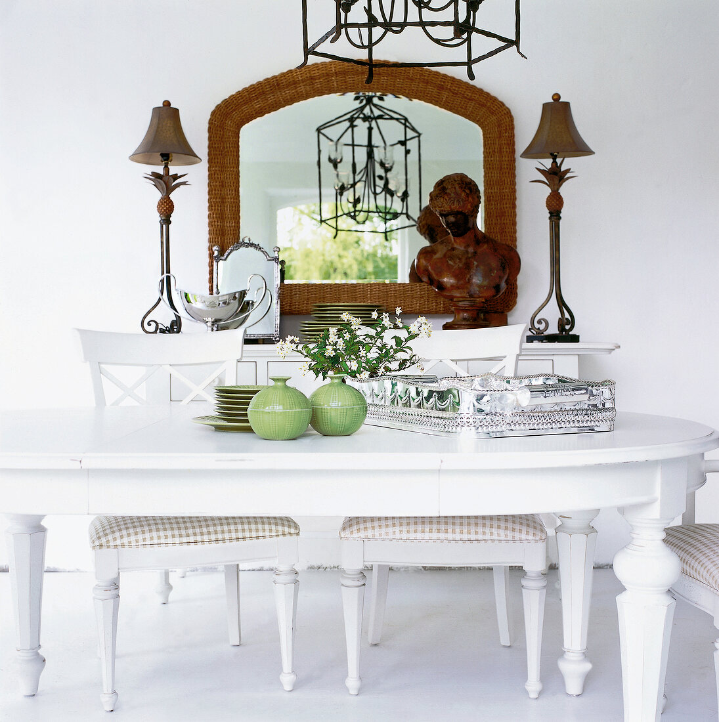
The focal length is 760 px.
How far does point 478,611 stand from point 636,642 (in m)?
1.29

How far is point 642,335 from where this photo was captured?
314cm

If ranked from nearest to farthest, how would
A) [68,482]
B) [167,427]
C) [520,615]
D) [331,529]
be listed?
[68,482], [167,427], [520,615], [331,529]

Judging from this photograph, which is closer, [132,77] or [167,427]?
[167,427]

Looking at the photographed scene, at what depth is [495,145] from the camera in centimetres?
311

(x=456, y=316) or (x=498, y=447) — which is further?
(x=456, y=316)

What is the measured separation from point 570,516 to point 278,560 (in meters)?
0.70

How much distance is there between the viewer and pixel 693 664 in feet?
6.89

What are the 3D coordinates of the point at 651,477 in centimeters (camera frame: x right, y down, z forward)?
(48, 19, 126)

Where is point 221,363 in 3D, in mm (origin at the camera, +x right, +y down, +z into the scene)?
(-493, 8, 2727)

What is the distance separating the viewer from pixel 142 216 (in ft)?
10.2

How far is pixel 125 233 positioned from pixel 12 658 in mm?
1665

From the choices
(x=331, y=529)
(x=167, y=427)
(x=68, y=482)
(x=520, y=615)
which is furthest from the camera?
(x=331, y=529)

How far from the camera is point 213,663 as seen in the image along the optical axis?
7.03 feet

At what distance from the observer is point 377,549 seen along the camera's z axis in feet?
5.93

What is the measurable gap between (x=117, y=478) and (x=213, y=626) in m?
1.38

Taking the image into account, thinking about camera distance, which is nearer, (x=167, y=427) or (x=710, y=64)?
(x=167, y=427)

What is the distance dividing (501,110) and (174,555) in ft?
7.32

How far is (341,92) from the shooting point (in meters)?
3.14

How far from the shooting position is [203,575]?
3047 millimetres

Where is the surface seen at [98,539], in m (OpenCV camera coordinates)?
(-0.59, 0.40, 1.72)

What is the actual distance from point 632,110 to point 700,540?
7.07ft

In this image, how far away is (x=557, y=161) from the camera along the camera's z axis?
3150 millimetres
